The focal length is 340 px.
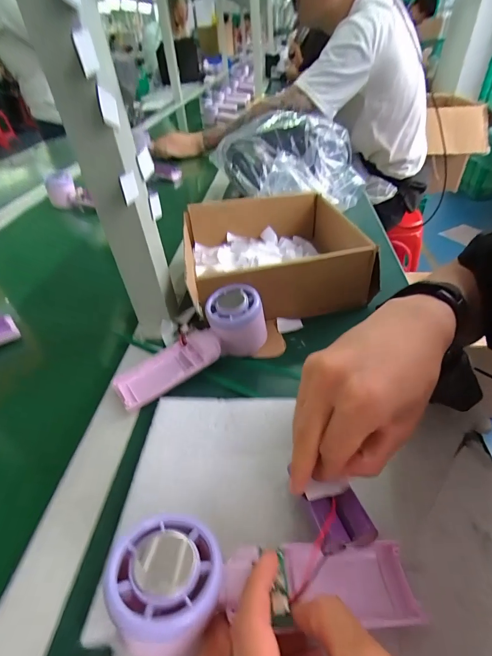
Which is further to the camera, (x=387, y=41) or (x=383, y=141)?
(x=383, y=141)

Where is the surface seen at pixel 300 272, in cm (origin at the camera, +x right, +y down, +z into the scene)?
(5.9, -5.6, 36.7)

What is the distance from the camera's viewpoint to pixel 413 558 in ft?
0.63

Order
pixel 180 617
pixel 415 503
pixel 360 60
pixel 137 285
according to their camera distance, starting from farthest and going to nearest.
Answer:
pixel 360 60
pixel 137 285
pixel 415 503
pixel 180 617

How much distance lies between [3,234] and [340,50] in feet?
3.09

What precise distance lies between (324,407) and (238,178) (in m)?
0.56

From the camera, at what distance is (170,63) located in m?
1.83

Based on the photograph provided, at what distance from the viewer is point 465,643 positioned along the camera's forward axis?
15.8 cm

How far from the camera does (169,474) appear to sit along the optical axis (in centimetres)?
24.8

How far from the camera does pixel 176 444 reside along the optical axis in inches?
10.60

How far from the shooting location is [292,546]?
7.50 inches

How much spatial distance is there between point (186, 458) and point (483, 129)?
176.4 centimetres

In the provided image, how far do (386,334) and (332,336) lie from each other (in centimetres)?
17.6

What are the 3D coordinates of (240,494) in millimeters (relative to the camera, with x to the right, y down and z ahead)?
(-3, 122, 233)

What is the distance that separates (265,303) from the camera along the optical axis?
0.38 meters

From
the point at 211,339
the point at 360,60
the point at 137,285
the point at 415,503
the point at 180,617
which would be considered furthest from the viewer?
the point at 360,60

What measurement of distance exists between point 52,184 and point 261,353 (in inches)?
25.01

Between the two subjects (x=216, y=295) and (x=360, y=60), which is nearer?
(x=216, y=295)

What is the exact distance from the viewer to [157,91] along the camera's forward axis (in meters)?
2.30

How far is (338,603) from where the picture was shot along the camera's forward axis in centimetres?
14.5

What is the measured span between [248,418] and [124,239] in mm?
215

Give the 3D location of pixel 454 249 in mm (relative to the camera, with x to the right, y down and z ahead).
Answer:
(1418, -518, 2311)

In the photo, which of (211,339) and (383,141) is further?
(383,141)
